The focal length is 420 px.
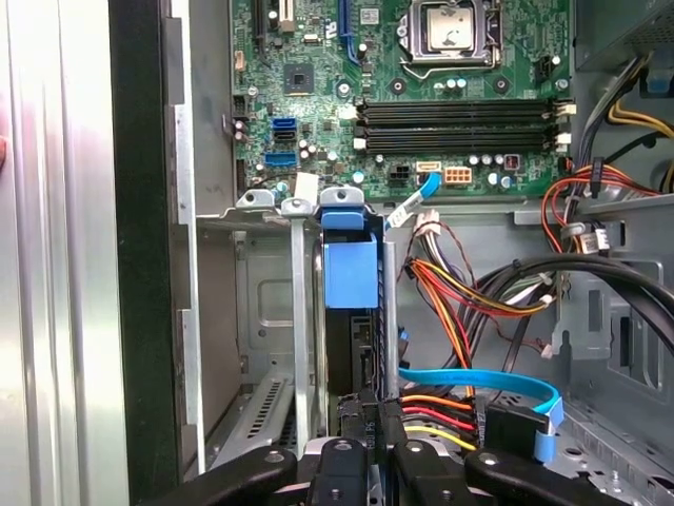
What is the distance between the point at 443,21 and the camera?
0.992ft

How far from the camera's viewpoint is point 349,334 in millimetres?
175

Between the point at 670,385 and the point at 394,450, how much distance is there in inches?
7.62

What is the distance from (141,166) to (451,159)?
0.22m

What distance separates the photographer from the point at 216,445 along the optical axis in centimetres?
22.4

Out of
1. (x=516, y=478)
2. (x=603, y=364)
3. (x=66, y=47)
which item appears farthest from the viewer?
(x=66, y=47)

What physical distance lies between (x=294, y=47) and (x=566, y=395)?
0.34 metres

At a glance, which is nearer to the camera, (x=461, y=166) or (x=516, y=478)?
(x=516, y=478)

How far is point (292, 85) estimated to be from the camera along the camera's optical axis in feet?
1.01

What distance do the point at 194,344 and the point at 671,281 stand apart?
239mm

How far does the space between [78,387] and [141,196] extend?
0.26 metres

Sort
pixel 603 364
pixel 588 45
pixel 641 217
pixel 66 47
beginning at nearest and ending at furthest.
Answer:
pixel 641 217 → pixel 603 364 → pixel 588 45 → pixel 66 47

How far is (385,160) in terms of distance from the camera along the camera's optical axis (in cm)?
30.9

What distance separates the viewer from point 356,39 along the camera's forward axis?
0.31m

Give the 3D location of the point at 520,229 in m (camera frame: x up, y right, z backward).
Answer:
(0.022, 0.143, -0.322)

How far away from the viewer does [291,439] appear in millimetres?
236

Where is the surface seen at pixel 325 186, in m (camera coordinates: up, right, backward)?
(0.054, -0.008, -0.311)

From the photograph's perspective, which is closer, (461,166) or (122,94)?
(122,94)

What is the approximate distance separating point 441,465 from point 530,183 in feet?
0.86

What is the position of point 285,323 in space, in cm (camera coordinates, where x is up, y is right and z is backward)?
(-5.1, -4.0, -33.0)

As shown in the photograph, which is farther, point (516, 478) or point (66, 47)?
point (66, 47)

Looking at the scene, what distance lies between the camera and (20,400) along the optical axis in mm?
335

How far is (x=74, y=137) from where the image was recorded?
32.9cm
